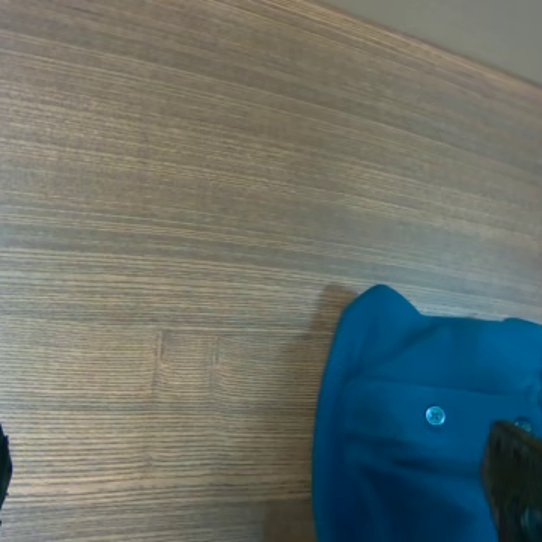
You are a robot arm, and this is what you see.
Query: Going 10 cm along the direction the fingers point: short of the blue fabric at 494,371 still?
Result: Yes.
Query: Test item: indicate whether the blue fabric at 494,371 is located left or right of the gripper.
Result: right
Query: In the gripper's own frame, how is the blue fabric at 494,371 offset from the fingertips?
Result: Right 16.5 cm, down 13.1 cm, forward 19.3 cm.
